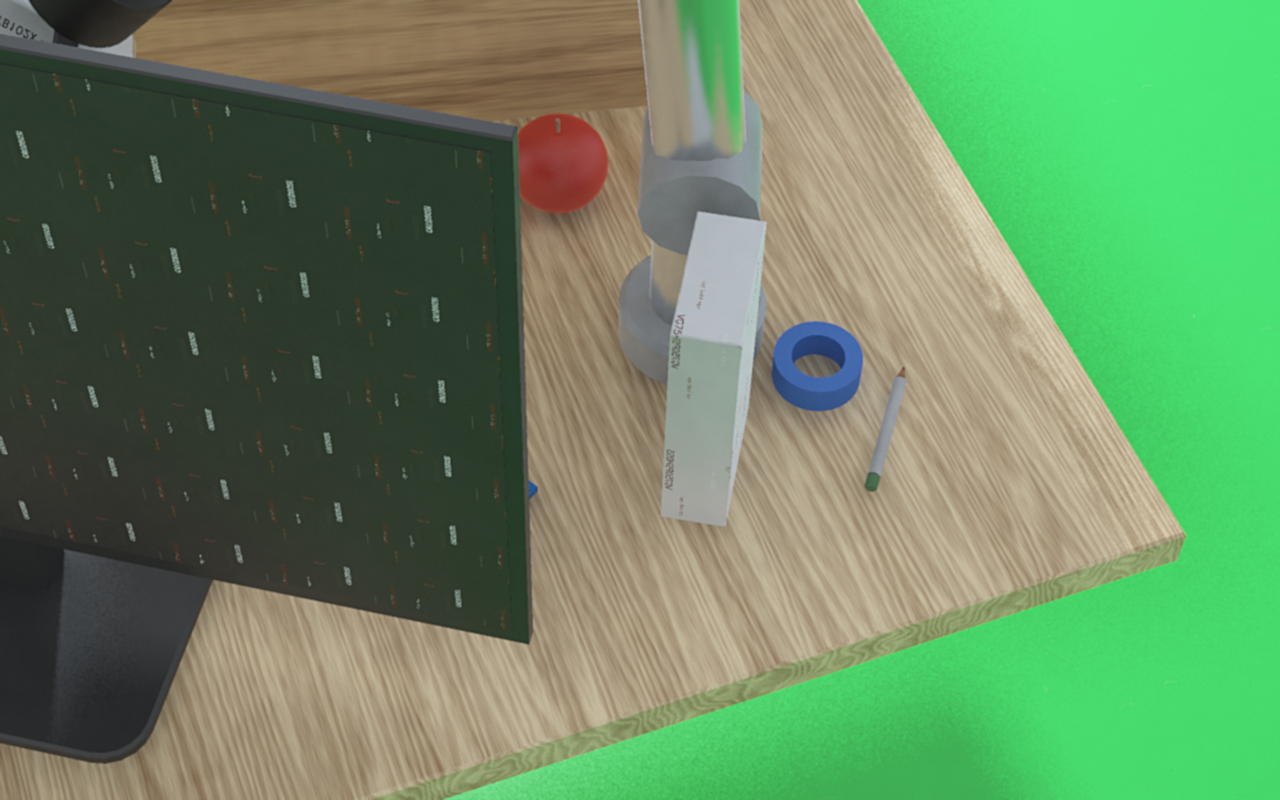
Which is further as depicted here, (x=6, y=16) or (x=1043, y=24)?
(x=1043, y=24)

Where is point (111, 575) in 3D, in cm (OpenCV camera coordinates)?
(-29.1, 9.6, 127.7)

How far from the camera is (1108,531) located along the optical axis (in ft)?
4.330

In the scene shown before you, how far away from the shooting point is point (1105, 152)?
8.145 ft

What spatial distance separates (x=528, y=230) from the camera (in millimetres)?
1446

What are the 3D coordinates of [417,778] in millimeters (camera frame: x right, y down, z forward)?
(-117, 198, 1217)

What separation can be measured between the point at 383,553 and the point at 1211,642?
1183 mm

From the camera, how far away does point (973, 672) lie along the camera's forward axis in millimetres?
2096

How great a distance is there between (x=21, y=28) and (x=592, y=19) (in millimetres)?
384

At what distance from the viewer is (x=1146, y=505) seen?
133.1cm

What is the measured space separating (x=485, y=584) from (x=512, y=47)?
0.438 metres

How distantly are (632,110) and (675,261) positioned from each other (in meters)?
0.228

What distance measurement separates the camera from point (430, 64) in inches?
57.16

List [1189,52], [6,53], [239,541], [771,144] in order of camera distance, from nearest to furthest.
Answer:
[6,53] < [239,541] < [771,144] < [1189,52]

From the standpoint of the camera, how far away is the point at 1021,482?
133.9 cm

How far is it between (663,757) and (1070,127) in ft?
2.903

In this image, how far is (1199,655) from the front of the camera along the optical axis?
211.2 cm

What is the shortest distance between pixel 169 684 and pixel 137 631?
3.7 centimetres

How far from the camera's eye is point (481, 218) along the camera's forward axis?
3.026ft

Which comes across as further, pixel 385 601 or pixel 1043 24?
pixel 1043 24

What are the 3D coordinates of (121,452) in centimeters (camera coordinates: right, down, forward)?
(-25.0, 2.5, 112.1)

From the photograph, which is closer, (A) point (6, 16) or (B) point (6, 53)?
(B) point (6, 53)

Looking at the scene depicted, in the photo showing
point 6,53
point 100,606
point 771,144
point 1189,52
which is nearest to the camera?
point 6,53
